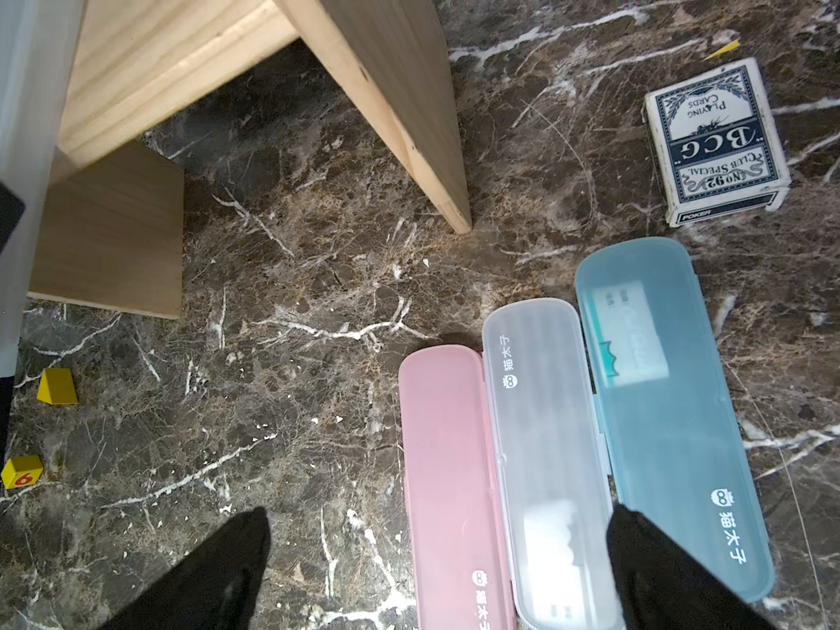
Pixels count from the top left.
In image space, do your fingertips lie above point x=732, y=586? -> Yes.
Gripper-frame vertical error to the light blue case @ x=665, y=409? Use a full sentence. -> In gripper coordinates, the vertical correction needed to align with the light blue case @ x=665, y=409 is 6.3 cm down.
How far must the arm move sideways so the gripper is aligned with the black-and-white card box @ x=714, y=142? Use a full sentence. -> With respect to the gripper tips, the lateral displacement of the black-and-white card box is 18.9 cm right.
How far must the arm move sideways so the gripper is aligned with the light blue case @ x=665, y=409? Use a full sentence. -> With respect to the gripper tips, the lateral displacement of the light blue case is 15.1 cm right.
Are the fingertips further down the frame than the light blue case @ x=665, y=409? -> Yes.
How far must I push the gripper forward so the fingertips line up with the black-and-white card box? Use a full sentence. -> The forward distance from the fingertips along the approach axis to the black-and-white card box is 20.5 cm.
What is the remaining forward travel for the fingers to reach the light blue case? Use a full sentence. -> Only counting the approach direction, the light blue case is forward of the fingertip plane by 12.3 cm.
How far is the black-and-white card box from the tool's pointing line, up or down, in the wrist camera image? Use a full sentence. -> From the hand camera's perspective, the black-and-white card box is offset from the gripper centerline by 8.4 cm up.
